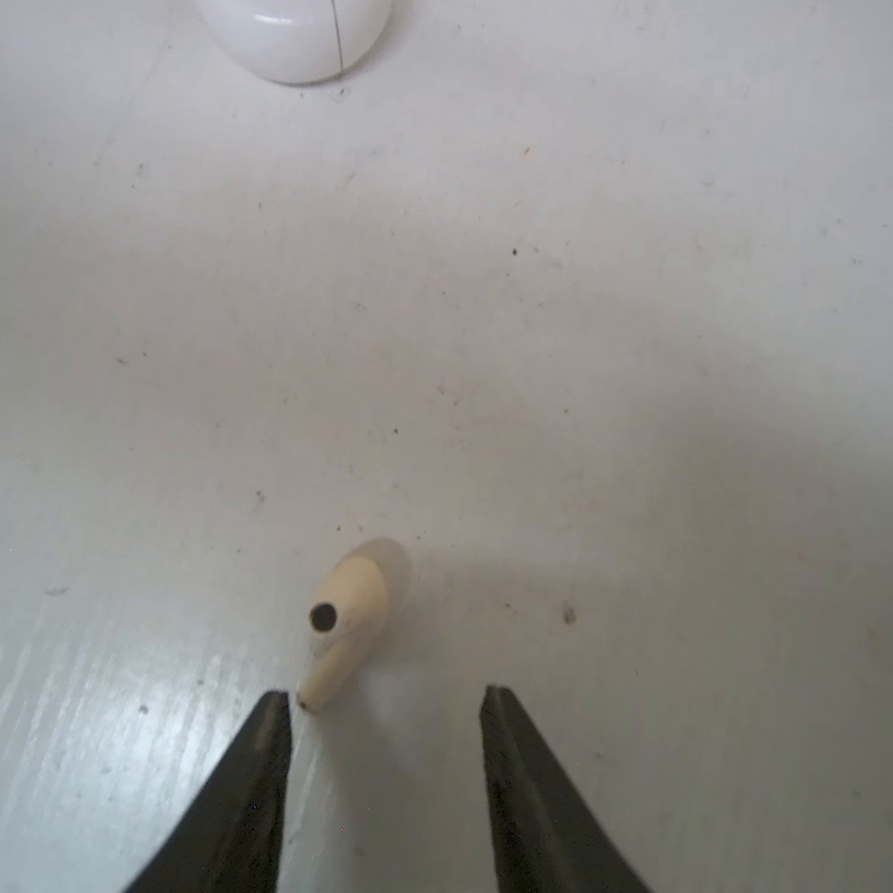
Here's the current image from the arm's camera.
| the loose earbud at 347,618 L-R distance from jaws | Left by 7 millimeters |
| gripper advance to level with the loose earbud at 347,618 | 19 millimeters |
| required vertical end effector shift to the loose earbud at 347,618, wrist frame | Up by 5 millimeters |
